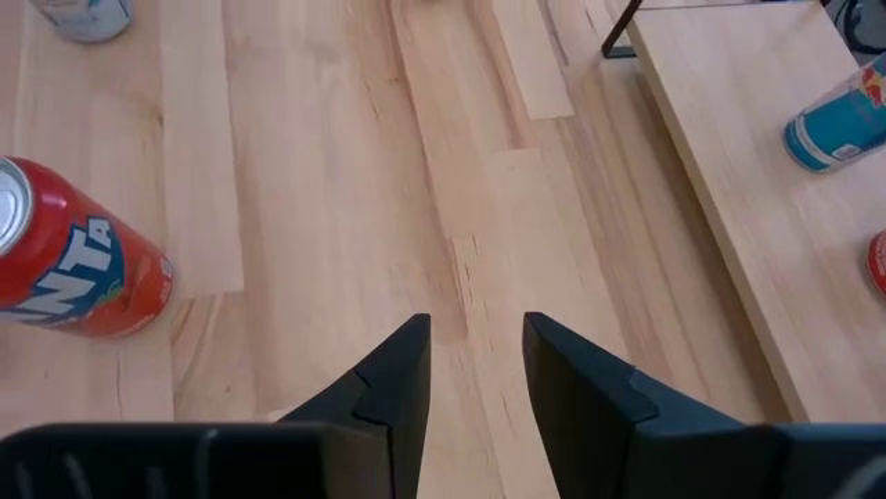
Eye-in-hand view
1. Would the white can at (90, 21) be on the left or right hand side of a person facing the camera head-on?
right
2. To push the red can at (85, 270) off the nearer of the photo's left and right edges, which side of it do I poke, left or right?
right
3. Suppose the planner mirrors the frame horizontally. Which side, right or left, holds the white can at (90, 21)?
right
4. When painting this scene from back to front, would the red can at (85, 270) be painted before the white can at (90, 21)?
no
